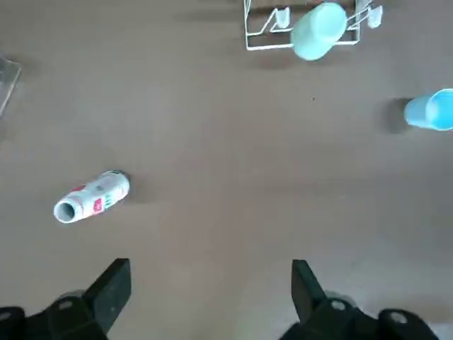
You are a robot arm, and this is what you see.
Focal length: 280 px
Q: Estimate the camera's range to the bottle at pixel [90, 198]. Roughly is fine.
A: It's 18 in away.
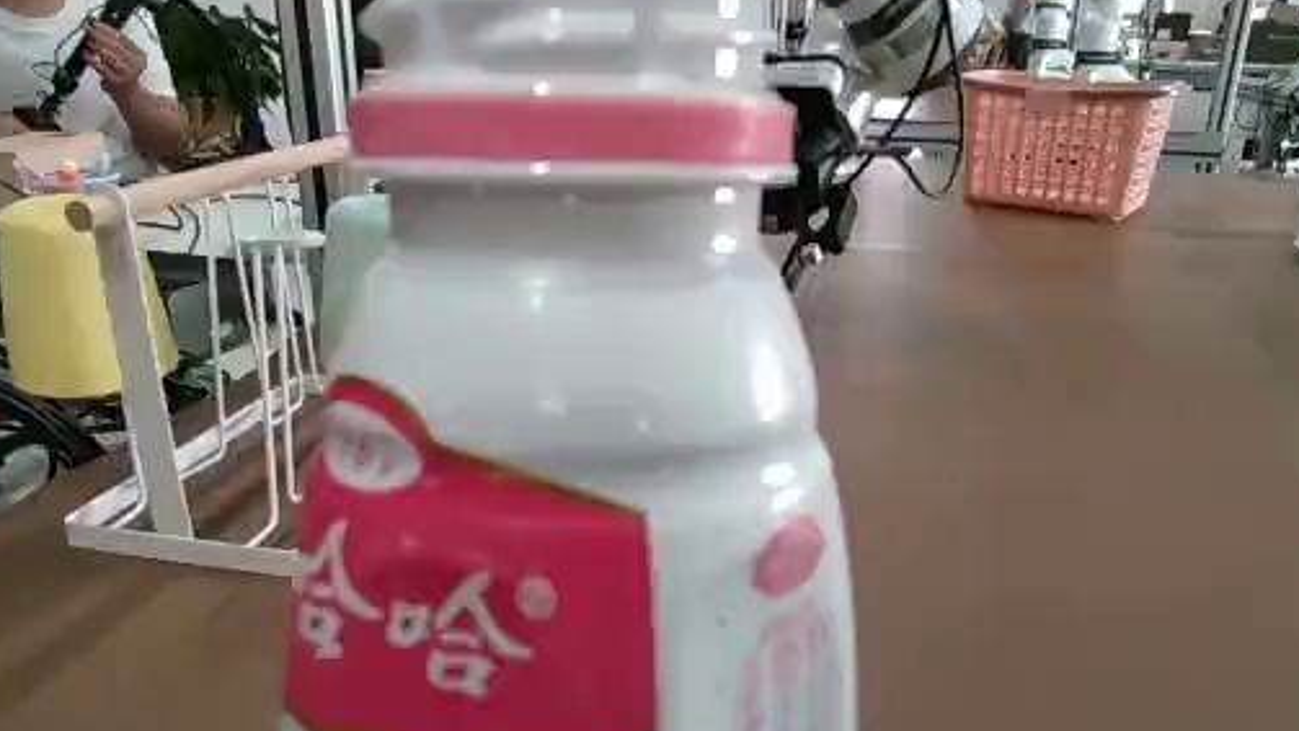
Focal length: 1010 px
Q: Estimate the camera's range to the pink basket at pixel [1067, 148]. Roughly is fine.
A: It's 53 in away.
